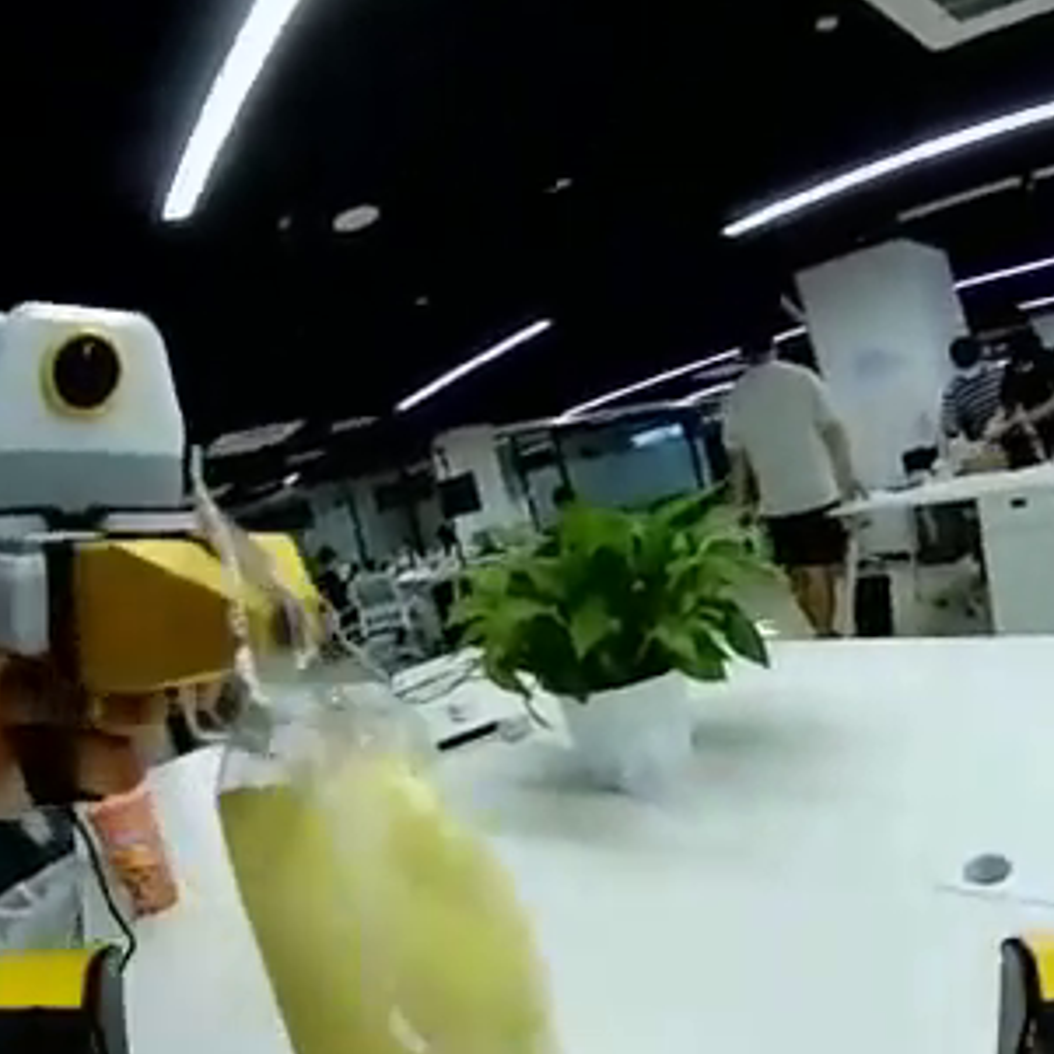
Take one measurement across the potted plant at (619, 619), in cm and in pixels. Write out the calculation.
Actual size ~ 29.9 cm
Edges: (546, 695), (729, 506)
Size in pixels = sqrt((729 - 546)**2 + (695 - 506)**2) = 263 px
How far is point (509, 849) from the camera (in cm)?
76.1
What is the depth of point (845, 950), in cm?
45.0
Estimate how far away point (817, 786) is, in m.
0.710
